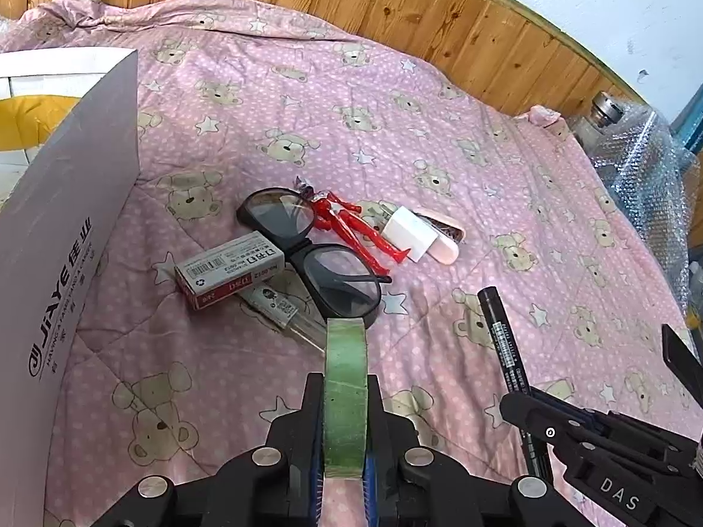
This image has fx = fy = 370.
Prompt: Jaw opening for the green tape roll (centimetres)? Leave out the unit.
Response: 1.0

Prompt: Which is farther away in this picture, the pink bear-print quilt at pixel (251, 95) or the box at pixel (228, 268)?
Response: pink bear-print quilt

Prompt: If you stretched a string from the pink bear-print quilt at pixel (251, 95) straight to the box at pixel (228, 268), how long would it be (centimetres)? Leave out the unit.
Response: 28.6

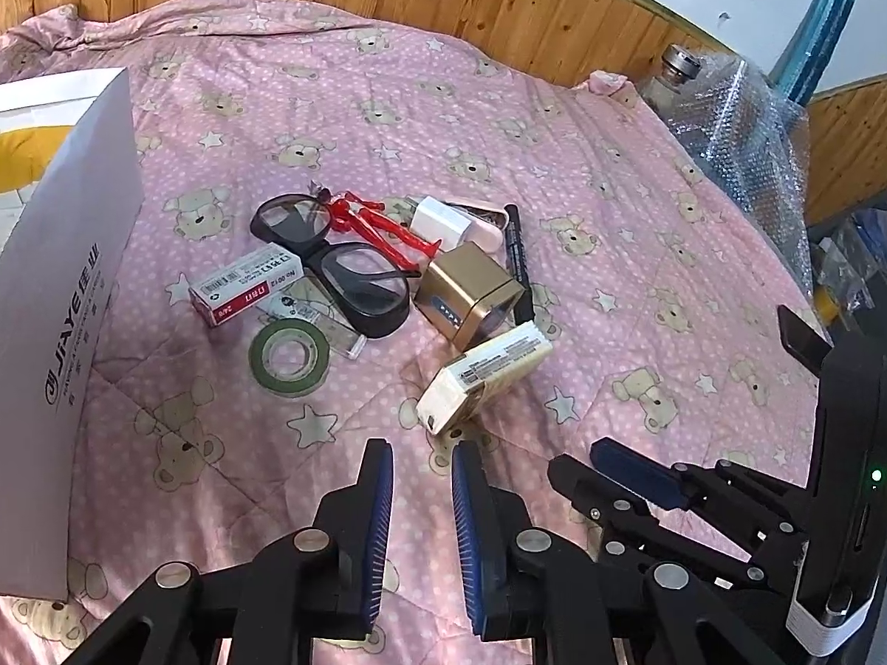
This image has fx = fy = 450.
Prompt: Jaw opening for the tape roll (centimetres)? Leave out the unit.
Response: 5.0

